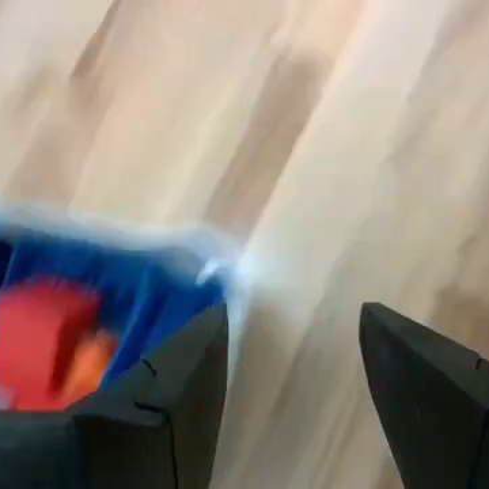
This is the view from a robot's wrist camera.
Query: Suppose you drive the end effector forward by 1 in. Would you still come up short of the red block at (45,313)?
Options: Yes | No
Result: Yes
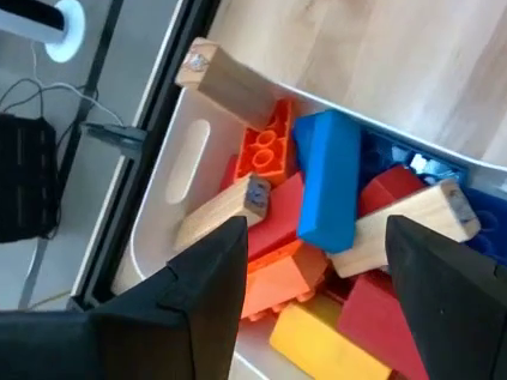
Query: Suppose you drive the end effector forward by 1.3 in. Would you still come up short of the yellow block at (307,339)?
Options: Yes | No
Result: Yes
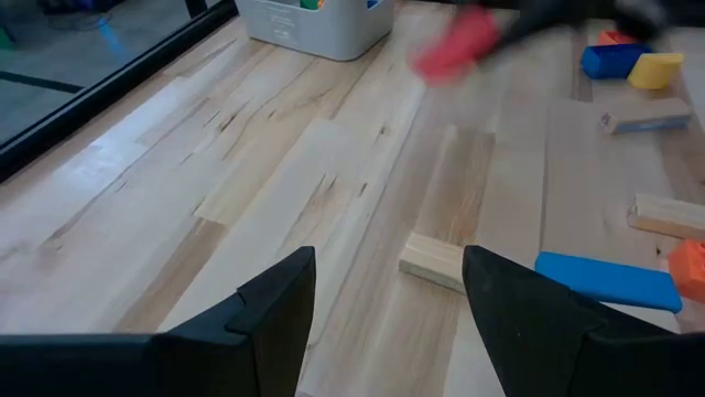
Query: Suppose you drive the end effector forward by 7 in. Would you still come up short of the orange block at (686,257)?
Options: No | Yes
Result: No
